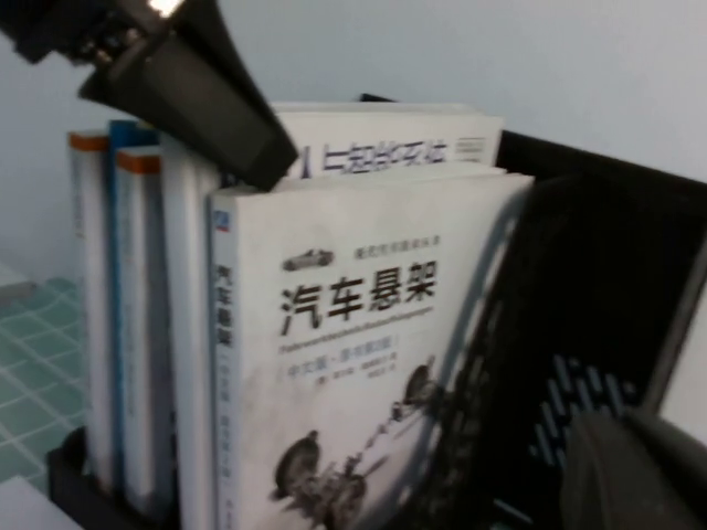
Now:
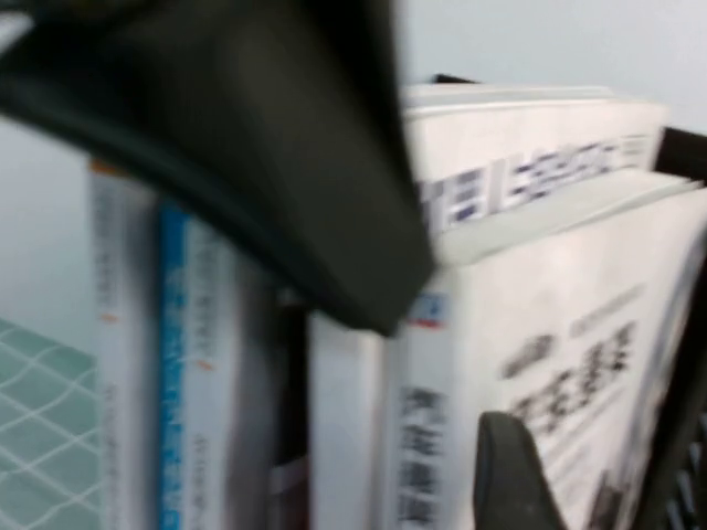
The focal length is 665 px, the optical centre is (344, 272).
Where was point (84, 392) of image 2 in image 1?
hidden
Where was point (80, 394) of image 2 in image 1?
hidden
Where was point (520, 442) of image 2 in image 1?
on the gripper
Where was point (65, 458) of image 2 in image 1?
hidden
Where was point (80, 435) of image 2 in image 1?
hidden
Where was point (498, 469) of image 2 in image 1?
on the gripper
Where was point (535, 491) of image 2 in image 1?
on the gripper
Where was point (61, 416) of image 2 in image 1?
hidden
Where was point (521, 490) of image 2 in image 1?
on the gripper
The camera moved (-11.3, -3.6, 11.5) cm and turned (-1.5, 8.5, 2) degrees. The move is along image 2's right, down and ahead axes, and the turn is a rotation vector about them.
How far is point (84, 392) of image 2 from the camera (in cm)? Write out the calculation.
Match in image 1: hidden, so can't triangulate
Depth by eye ≈ 56.6 cm
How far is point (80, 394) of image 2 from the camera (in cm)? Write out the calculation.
Match in image 1: hidden, so can't triangulate
Depth by eye ≈ 56.4 cm
